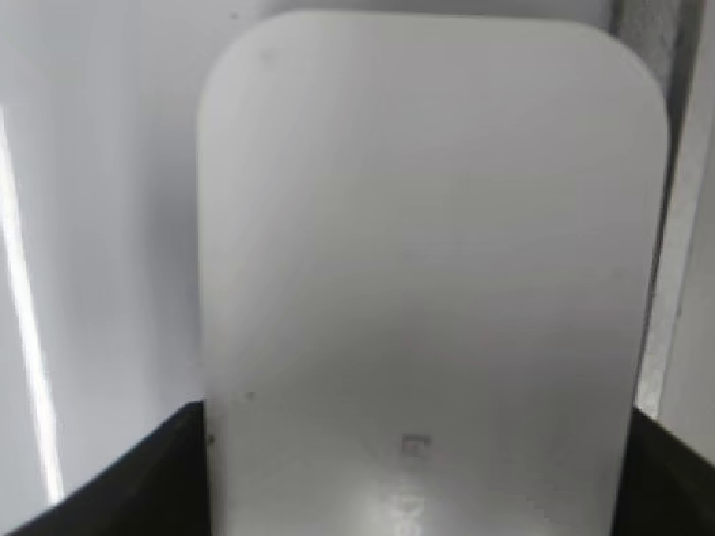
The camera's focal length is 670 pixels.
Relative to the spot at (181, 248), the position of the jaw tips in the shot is lower.
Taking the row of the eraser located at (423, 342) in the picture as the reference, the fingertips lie below it.
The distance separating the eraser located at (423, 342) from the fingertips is 3 cm.
